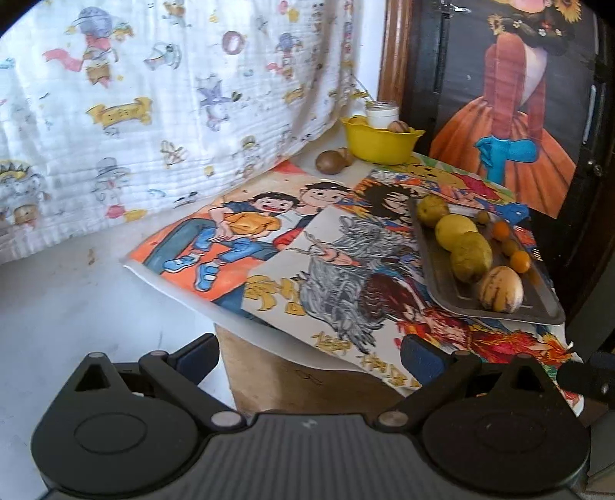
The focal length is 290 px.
The distance from the camera to the cartoon posters at (339, 269) is 309 millimetres.
Straight-line distance, the yellow bowl at (381, 144) to pixel (220, 114): 412 millimetres.
Measured from the camera, pixel (374, 170) is 607 millimetres away.
The distance between the lens and pixel (512, 297) is 243 millimetres.
The image puts the yellow bowl at (381, 144) at a depth of 600 millimetres.
Along the camera's viewing axis, the tabletop at (77, 308) is 244 millimetres out.
Of pixel (473, 86) and pixel (447, 313), the shallower in depth is pixel (447, 313).
